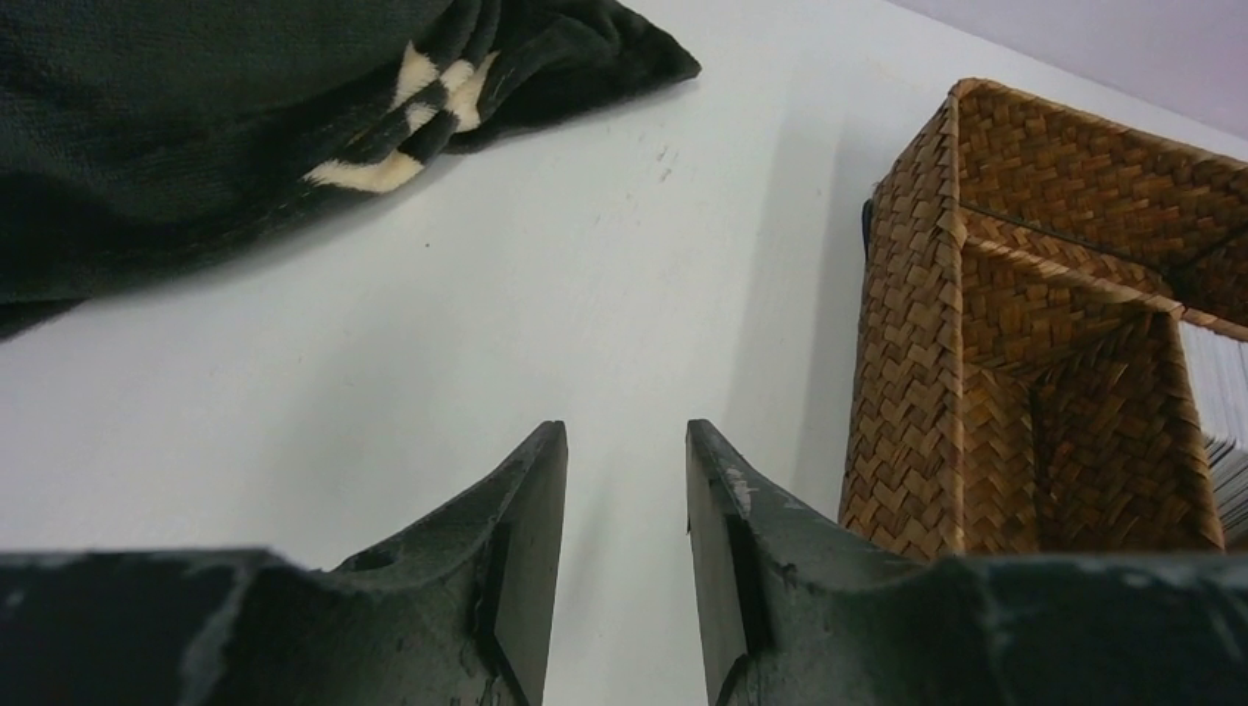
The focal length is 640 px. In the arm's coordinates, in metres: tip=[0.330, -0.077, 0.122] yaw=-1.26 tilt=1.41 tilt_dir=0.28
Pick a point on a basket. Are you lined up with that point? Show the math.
Basket: pixel (1058, 241)
Where the gripper would land if it went straight down: (571, 549)
Gap right in the picture ≈ 0.271 m
Gap up in the picture ≈ 0.179 m
Picture right, in the arm's axes = (cos(yaw), sin(yaw)) = (cos(-1.26), sin(-1.26)) = (0.306, -0.952)
Picture up, in the arm's axes = (-sin(yaw), cos(yaw)) = (0.952, 0.306)
Move = gap right × picture right + gap up × picture up = 0.271 × (0.306, -0.952) + 0.179 × (0.952, 0.306) = (0.253, -0.203) m
Goal = tip + move = (0.330, -0.077) + (0.253, -0.203) = (0.583, -0.280) m
Length of the move = √(0.253² + (-0.203)²) = 0.324 m
Lined up (within 0.02 m)? 0.324 ≥ 0.02, so no
